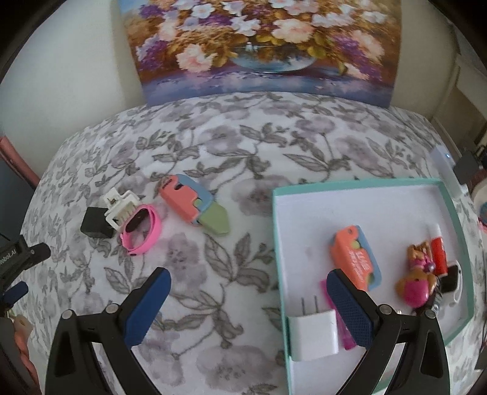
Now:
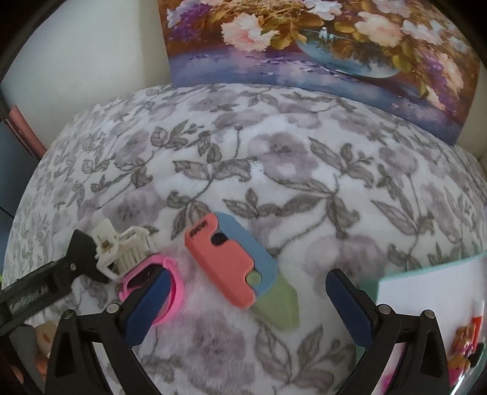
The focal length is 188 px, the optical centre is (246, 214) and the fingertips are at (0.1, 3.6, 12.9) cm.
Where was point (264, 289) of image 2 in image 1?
[204, 207]
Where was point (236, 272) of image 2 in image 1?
[187, 201]
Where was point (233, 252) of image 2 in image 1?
[186, 191]
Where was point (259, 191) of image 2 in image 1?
[204, 162]
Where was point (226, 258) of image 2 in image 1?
[182, 194]
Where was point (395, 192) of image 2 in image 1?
[307, 146]
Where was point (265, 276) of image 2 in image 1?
[204, 200]
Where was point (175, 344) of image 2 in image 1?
[155, 262]
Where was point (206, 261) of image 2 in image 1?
[171, 198]
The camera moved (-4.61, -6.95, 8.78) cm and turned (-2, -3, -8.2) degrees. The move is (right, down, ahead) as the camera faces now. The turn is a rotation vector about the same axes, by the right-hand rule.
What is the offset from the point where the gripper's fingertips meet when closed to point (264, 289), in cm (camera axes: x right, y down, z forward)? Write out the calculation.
Match in image 1: (204, 207)
Lens distortion: small
Corrected for the turn = (204, 207) rotated by (2, 3, 8.2) degrees = (216, 195)
Parallax in y = 195 - 289 = -94 px
Pixels from centre = 195 - 214 = -19 px
Depth = (focal length × move down - pixels from centre × move ahead) / parallax = (188 × (-6.95) - (-19) × 8.78) / (-94) = (-1306.6 - (-166.82)) / (-94) = -1139.78 / (-94) = 12.1 cm
Right of the camera ≈ 1.2 cm
Down from the camera ≈ 5.2 cm
From the fingertips = (right, down, depth) - fingertips = (1.2, 5.2, 12.1) - (0.1, 3.6, 12.9) = (1.1, 1.6, -0.8) cm
Is that point where the fingertips would close? maybe
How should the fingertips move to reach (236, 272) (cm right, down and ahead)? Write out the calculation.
Match in image 1: (187, 201)
Lens distortion: small
Corrected for the turn = (187, 201) rotated by (2, 3, 8.2) degrees = (200, 187)
Parallax in y = 187 - 272 = -85 px
Pixels from centre = 187 - 214 = -27 px
Depth = (focal length × move down - pixels from centre × move ahead) / parallax = (188 × (-6.95) - (-27) × 8.78) / (-85) = (-1306.6 - (-237.06)) / (-85) = -1069.54 / (-85) = 12.6 cm
Right of the camera ≈ -0.7 cm
Down from the camera ≈ 4.1 cm
From the fingertips = (right, down, depth) - fingertips = (-0.7, 4.1, 12.6) - (0.1, 3.6, 12.9) = (-0.8, 0.5, -0.3) cm
Is that point where the fingertips would close? yes
